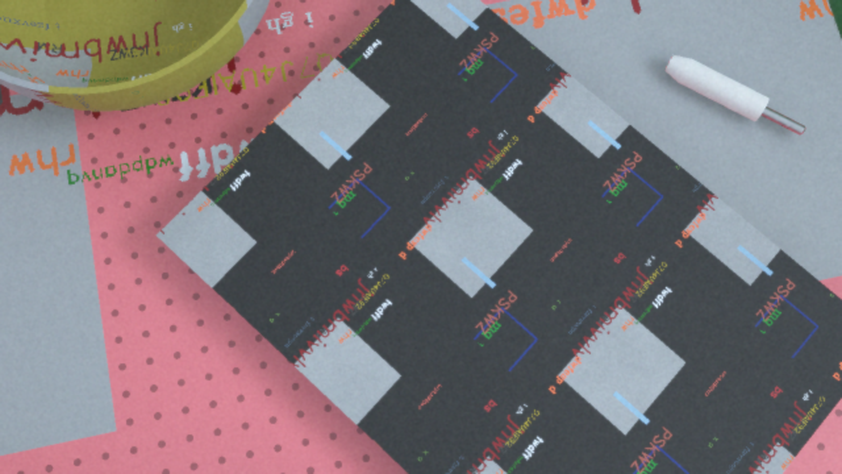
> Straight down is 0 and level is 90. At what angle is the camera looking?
around 13°
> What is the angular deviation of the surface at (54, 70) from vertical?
around 49°
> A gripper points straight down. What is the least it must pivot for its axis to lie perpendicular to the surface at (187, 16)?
around 0°
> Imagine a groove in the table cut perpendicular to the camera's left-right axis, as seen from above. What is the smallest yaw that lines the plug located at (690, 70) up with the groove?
around 63°
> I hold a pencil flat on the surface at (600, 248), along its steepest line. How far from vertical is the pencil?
around 90°
